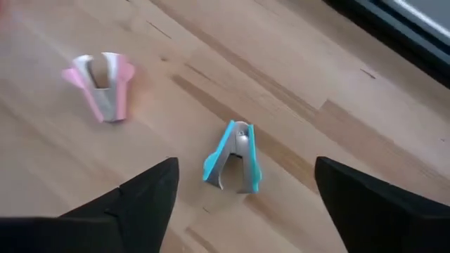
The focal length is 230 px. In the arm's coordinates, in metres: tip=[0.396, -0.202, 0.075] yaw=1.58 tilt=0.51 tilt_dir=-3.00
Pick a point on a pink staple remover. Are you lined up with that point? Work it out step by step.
Pink staple remover: at (108, 102)
Spot straight below the gripper: (248, 163)
Offset right in the image ≈ -0.117 m
Offset up in the image ≈ 0.050 m
Image right, in the arm's axes = (cos(yaw), sin(yaw)) = (cos(1.58), sin(1.58)) = (-0.009, 1.000)
Image up, in the arm's axes = (-sin(yaw), cos(yaw)) = (-1.000, -0.009)
Move = offset right * image right + offset up * image up = -0.117 * (-0.009, 1.000) + 0.050 * (-1.000, -0.009) = (-0.049, -0.117) m
Goal = tip + move = (0.396, -0.202) + (-0.049, -0.117) = (0.347, -0.319) m
Distance to move = sqrt((-0.049)^2 + (-0.117)^2) = 0.127 m
Lined up (within 0.02 m)? 0.127 >= 0.02, so no
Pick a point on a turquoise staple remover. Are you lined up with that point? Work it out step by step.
Turquoise staple remover: at (242, 144)
Spot straight below the gripper: (248, 163)
Offset right in the image ≈ -0.005 m
Offset up in the image ≈ 0.015 m
Image right, in the arm's axes = (cos(yaw), sin(yaw)) = (cos(1.58), sin(1.58)) = (-0.009, 1.000)
Image up, in the arm's axes = (-sin(yaw), cos(yaw)) = (-1.000, -0.009)
Move = offset right * image right + offset up * image up = -0.005 * (-0.009, 1.000) + 0.015 * (-1.000, -0.009) = (-0.015, -0.005) m
Goal = tip + move = (0.396, -0.202) + (-0.015, -0.005) = (0.381, -0.207) m
Distance to move = sqrt((-0.015)^2 + (-0.005)^2) = 0.016 m
Lined up (within 0.02 m)? 0.016 < 0.02, so yes
